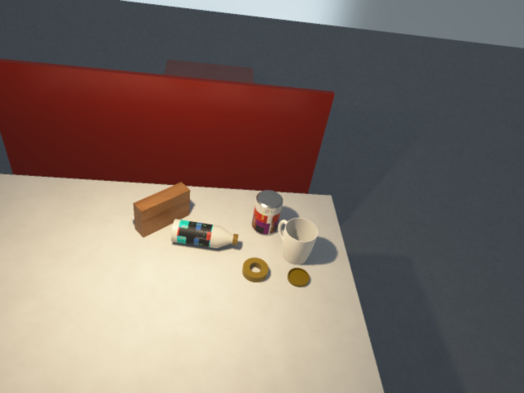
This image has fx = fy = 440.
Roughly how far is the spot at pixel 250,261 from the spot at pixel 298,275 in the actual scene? roughly 0.129 m
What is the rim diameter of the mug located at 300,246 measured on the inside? roughly 0.083 m
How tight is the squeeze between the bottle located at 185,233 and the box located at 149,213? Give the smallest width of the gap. roughly 0.026 m
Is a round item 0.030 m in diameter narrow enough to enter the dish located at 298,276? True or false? true
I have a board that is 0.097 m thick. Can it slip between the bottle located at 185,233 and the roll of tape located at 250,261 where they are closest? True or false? false
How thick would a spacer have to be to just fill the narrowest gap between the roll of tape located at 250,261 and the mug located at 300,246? roughly 0.058 m
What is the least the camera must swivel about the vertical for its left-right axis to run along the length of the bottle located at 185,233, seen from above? roughly 4°
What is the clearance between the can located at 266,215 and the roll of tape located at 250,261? roughly 0.101 m
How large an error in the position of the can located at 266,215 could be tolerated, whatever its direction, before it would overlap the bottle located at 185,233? roughly 0.069 m
